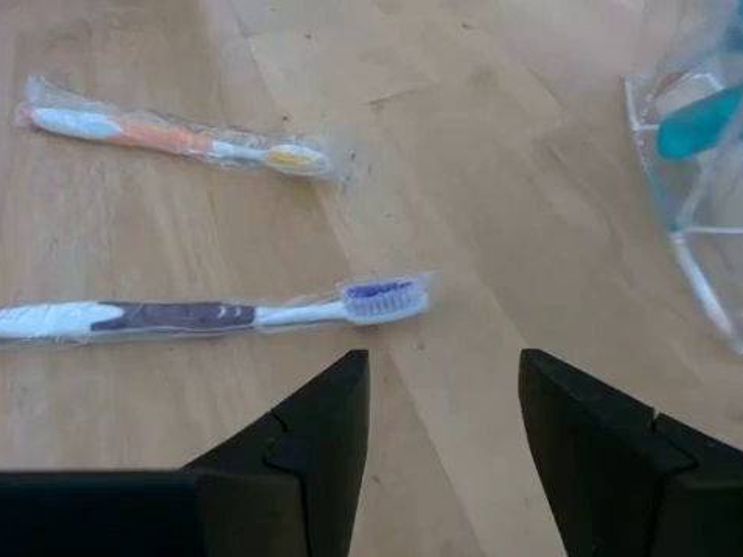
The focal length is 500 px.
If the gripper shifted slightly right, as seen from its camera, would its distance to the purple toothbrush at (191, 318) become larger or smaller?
larger
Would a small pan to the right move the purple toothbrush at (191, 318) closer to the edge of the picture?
yes
